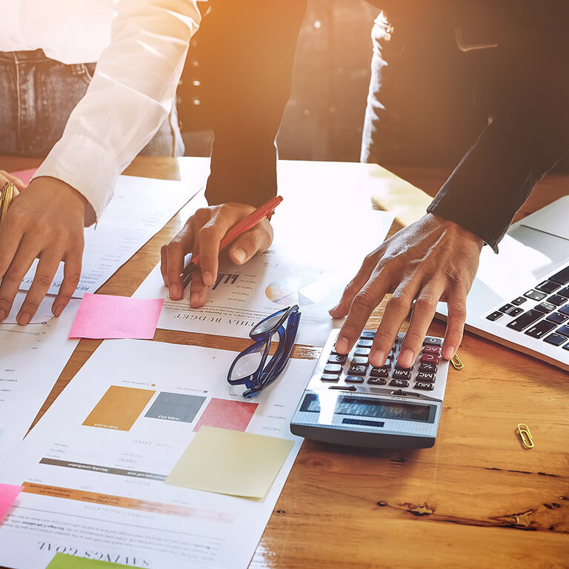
Judging from the image, the yellow sticky note at x=230, y=463 is about 0.08 m long.
Looking through the camera, the eyeglasses at x=260, y=349 are about 0.81 m away.
The length of the pink sticky note at x=116, y=317 is about 0.08 m.
The camera's distance to the pink sticky note at x=116, y=317 comes out to 0.87 m.
